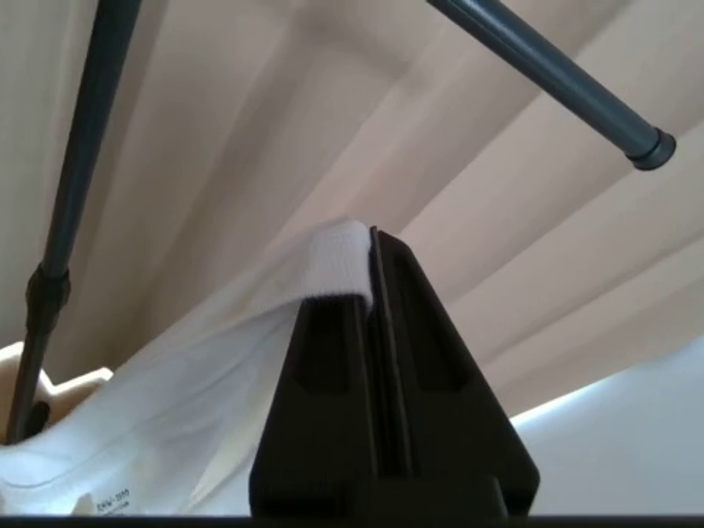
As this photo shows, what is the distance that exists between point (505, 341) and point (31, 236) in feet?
2.981

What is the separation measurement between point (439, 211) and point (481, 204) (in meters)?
0.060

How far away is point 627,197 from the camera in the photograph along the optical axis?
676 millimetres

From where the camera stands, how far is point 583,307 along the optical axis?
865 mm

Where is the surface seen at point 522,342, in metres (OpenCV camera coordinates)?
(0.334, 0.156, 0.959)

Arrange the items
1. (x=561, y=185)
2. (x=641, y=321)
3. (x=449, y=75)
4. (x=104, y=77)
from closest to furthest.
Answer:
(x=104, y=77) < (x=449, y=75) < (x=561, y=185) < (x=641, y=321)

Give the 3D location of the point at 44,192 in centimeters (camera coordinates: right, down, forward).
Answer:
(-50.5, -11.7, 75.3)

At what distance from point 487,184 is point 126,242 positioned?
0.584m

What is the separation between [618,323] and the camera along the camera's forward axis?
89.6cm

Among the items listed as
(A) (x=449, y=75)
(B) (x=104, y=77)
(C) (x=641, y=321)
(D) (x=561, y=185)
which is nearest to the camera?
(B) (x=104, y=77)

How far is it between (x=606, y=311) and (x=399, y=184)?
0.472 m

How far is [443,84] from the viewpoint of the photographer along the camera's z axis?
1.856 feet

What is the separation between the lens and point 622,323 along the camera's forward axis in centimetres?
89.5

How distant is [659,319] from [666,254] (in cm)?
17.7

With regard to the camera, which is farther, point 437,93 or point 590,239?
point 590,239

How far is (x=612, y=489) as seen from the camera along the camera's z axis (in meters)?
0.943

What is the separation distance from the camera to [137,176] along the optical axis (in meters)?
0.657

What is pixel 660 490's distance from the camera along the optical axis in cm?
87.4

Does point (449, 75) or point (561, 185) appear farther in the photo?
point (561, 185)

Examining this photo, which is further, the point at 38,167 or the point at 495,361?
the point at 495,361

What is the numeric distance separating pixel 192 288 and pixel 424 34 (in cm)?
61.5

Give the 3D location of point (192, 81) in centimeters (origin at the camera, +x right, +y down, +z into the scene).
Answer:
(-19.5, -22.3, 57.4)

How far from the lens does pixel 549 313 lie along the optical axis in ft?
2.903
